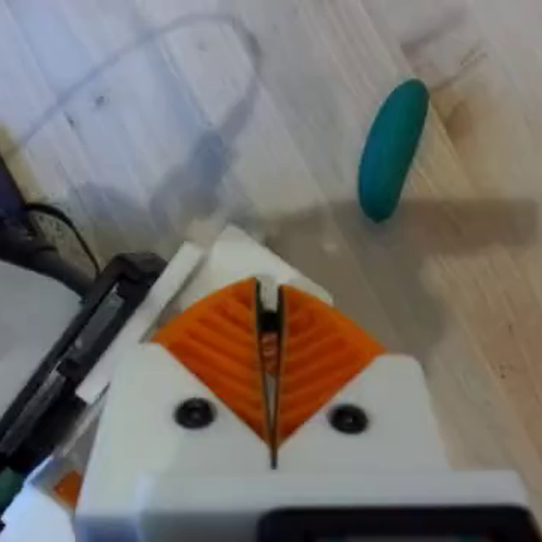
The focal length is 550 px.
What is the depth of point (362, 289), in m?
0.381
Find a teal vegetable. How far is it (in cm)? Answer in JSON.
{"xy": [392, 148], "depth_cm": 34.1}
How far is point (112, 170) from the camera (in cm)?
39.9
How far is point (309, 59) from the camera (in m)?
0.374
